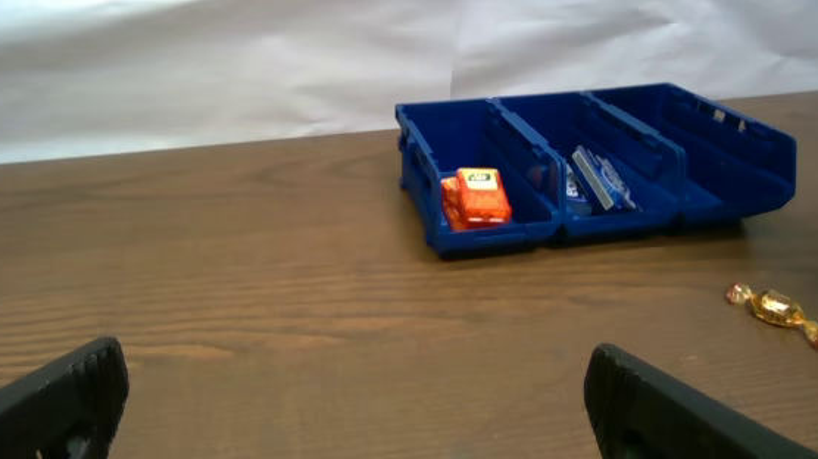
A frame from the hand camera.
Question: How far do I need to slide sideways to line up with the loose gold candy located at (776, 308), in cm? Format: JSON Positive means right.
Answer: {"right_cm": 27.8}

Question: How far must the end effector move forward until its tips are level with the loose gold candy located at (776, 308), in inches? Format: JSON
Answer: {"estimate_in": 7.9}

